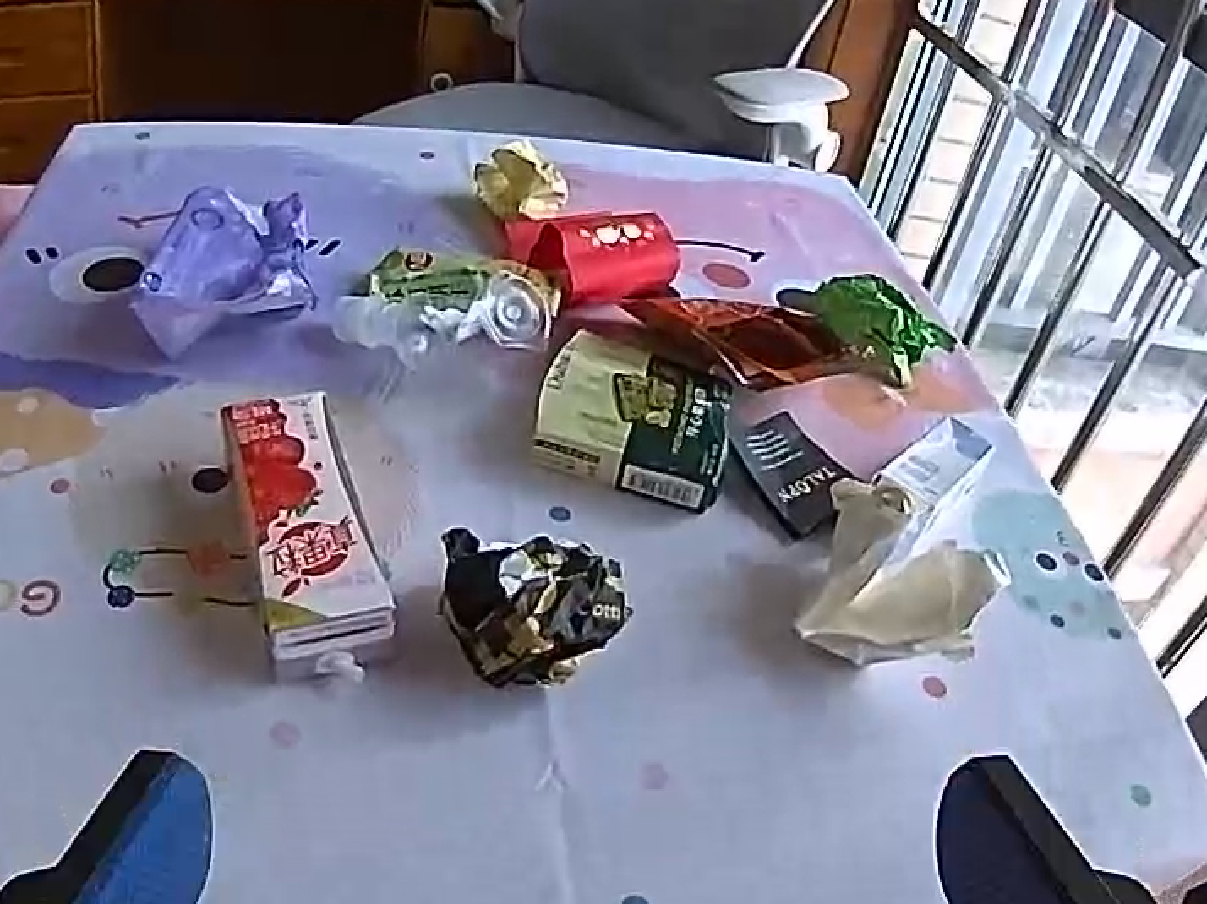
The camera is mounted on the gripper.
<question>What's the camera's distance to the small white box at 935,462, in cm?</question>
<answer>54.3 cm</answer>
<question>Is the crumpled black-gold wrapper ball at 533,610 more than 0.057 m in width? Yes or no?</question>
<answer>yes</answer>
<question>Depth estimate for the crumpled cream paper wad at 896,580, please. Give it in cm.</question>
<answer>45.3 cm</answer>
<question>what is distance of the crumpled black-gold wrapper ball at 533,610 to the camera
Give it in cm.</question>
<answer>41.3 cm</answer>
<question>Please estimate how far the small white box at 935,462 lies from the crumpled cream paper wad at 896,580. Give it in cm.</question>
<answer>12.0 cm</answer>
